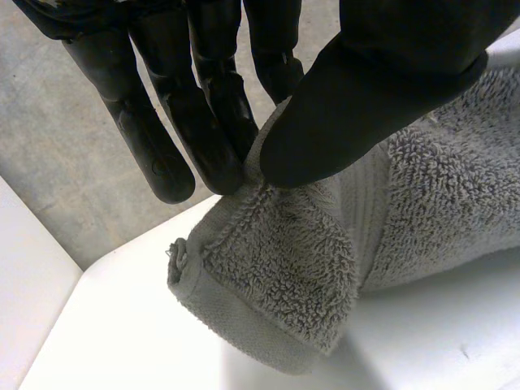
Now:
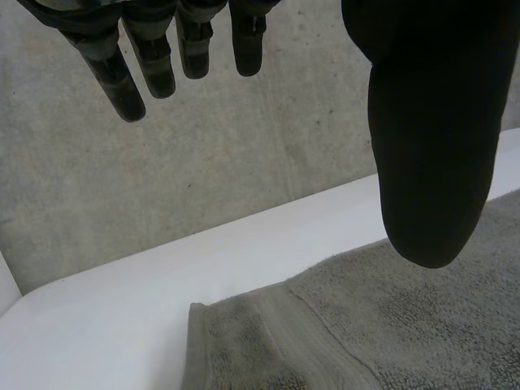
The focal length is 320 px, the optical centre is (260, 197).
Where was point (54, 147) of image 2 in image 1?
[71, 125]
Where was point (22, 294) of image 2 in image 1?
[82, 270]
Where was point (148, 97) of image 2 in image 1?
hidden
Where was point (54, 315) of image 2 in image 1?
[117, 288]
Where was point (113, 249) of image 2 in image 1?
[153, 215]
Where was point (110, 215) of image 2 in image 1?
[143, 183]
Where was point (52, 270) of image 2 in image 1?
[102, 244]
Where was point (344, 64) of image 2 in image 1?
out of view
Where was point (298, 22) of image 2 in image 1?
out of view
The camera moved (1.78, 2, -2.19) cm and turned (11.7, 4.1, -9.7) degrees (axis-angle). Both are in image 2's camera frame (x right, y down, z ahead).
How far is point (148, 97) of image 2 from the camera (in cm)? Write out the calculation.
In image 1: hidden, so can't triangulate
Depth by eye ≈ 60.7 cm
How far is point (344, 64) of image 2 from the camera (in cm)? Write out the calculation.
In image 1: out of view, so can't triangulate
Depth by eye ≈ 70.1 cm
